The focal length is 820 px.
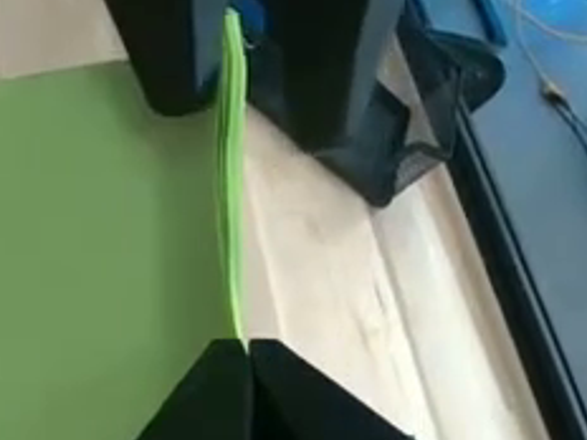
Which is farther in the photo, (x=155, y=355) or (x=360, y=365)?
(x=360, y=365)

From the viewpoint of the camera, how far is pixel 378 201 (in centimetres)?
47.2

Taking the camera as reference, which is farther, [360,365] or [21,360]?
[360,365]

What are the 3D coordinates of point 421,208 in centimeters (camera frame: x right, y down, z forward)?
(7.4, -0.7, 50.6)

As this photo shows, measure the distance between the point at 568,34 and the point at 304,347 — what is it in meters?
3.463

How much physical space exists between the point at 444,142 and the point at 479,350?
0.152 meters

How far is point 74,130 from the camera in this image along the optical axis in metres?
0.136

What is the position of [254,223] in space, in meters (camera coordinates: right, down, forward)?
(-0.020, 0.002, 0.401)

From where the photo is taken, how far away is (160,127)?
5.24 inches

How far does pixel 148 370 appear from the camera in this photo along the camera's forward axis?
4.74 inches

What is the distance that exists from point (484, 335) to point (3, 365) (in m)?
0.389

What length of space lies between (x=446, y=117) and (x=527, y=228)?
6.661ft

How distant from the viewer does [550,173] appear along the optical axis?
9.164 feet

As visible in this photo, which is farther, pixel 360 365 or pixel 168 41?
pixel 360 365

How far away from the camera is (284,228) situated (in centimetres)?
41.4

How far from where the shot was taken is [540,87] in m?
3.101

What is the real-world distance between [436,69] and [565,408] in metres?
0.237

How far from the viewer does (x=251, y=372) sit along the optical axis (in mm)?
93

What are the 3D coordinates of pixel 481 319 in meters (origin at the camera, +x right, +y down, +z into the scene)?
(0.105, 0.057, 0.486)

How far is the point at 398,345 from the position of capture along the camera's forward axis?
1.394ft

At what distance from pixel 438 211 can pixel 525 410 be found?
0.415ft
